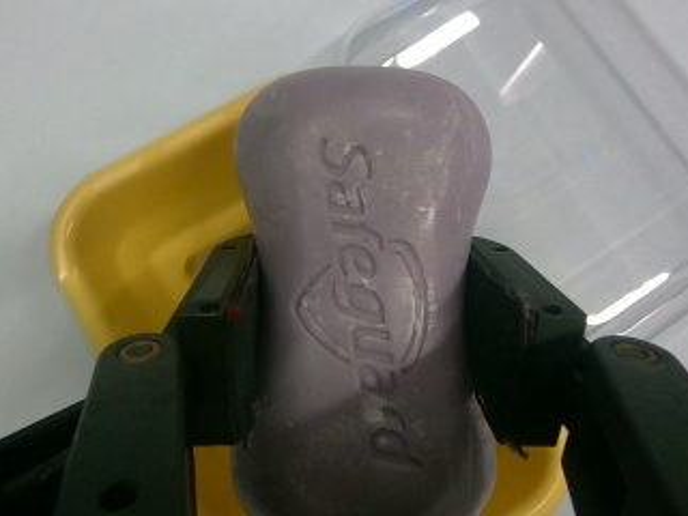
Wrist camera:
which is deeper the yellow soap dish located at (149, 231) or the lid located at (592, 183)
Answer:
lid
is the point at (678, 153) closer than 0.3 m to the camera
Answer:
yes
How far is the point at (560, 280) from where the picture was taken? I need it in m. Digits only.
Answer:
0.157
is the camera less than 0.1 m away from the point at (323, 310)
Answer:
yes
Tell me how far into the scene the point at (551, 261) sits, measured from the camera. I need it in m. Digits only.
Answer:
0.158
